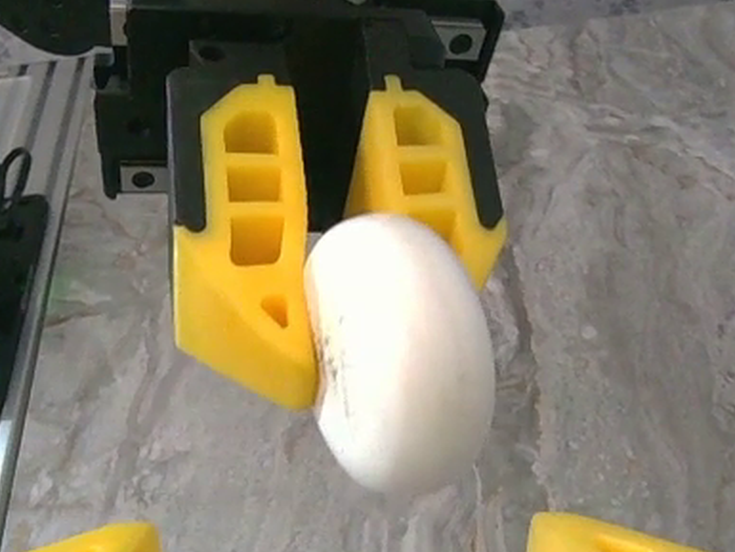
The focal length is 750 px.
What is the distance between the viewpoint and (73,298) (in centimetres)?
52.9

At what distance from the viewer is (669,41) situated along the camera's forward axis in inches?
27.29

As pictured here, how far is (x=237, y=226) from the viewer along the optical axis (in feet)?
0.463

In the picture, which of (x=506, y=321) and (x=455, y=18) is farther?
(x=506, y=321)

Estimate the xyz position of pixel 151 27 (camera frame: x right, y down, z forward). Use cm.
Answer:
(-4.8, -5.5, 16.2)

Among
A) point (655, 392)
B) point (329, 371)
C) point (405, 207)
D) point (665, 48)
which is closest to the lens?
point (329, 371)

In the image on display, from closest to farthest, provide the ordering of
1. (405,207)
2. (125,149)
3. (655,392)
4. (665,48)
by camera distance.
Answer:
(405,207) → (125,149) → (655,392) → (665,48)

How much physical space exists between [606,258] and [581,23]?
0.305 meters

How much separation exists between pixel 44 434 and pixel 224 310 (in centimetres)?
37.8

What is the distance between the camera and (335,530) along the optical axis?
1.335 ft

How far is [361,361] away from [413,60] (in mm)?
80

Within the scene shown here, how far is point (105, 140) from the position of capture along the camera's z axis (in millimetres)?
186

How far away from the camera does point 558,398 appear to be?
45.2 cm

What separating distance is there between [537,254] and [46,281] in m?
0.357

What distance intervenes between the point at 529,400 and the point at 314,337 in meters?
0.343

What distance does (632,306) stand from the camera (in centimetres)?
49.5

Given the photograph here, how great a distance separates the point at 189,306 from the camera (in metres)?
0.142

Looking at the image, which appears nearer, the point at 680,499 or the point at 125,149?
the point at 125,149

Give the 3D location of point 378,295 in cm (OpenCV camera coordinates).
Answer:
(0.2, 0.3, 11.6)

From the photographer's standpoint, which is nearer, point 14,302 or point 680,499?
point 680,499

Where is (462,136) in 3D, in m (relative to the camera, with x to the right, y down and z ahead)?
(0.020, -0.030, 0.160)

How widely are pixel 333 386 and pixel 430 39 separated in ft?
0.280

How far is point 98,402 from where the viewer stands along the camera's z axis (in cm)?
47.0
